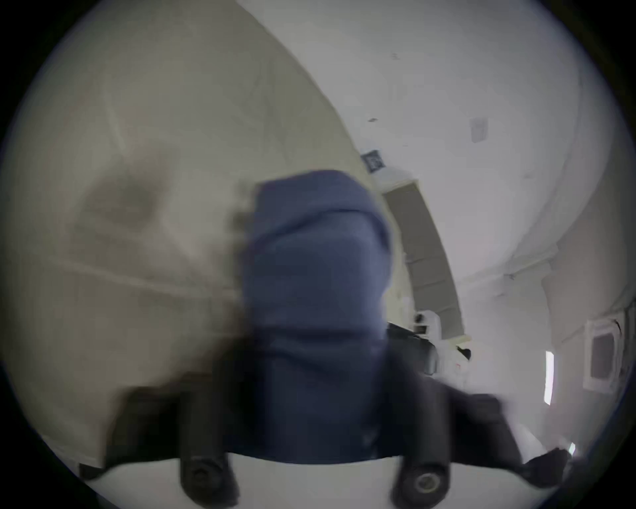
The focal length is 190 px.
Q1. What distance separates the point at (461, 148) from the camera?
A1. about 0.968 metres

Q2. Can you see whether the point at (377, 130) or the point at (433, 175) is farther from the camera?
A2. the point at (433, 175)

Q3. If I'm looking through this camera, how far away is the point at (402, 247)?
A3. about 1.126 metres

